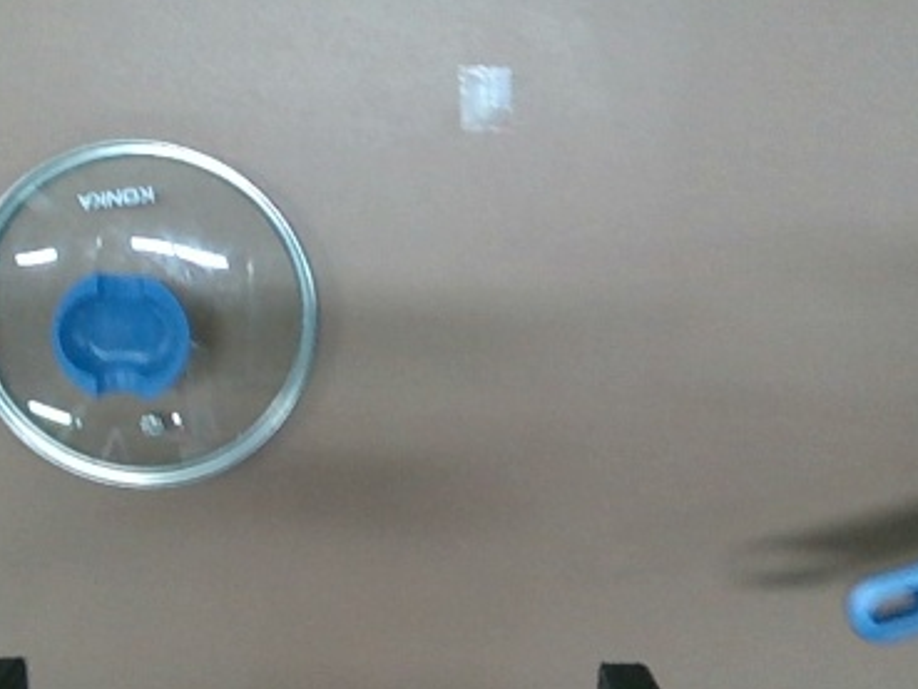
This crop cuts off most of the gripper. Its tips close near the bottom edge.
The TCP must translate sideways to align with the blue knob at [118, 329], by 105mm to the left.
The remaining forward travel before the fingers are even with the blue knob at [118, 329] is 265mm.
